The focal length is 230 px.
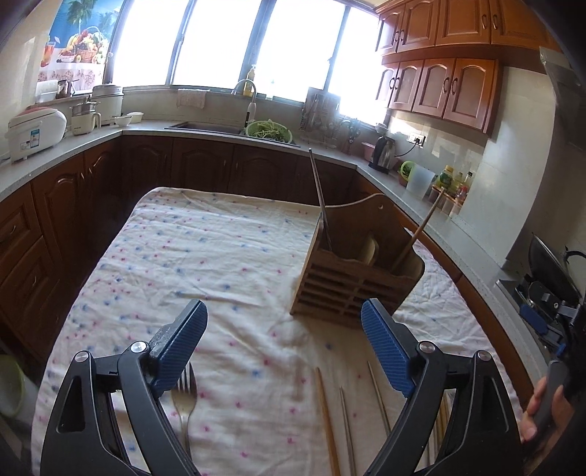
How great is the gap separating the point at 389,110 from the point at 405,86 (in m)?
0.588

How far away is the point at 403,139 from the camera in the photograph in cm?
154.5

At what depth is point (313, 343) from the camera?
0.900ft

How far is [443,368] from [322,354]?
9.12 inches

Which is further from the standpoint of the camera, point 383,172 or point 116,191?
point 383,172

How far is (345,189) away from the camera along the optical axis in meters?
1.316

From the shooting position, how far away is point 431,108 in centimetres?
89.4

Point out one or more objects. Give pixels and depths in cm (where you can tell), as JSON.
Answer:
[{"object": "green colander", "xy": [269, 130], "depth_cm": 134.0}, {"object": "kettle", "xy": [383, 156], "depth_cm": 126.1}, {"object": "fork", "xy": [186, 399], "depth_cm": 17.3}, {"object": "wooden utensil holder", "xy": [355, 264], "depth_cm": 25.0}, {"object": "metal chopstick", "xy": [319, 193]}, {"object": "wooden chopstick", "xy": [421, 227], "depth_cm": 27.2}]

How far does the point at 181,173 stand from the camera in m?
1.155

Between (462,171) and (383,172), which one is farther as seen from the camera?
(383,172)

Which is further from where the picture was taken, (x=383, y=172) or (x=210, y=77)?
(x=210, y=77)

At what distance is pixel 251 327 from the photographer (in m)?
0.273

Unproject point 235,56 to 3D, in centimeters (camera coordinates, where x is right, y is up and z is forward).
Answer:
(-37.5, 149.6, 135.7)

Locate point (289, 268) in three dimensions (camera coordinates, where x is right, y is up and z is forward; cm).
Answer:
(1.4, -4.9, 39.3)

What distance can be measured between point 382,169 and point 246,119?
98.3cm

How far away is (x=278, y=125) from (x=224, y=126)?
386 millimetres

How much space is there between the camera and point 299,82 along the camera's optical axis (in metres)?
1.522

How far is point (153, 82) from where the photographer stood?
134.6 centimetres
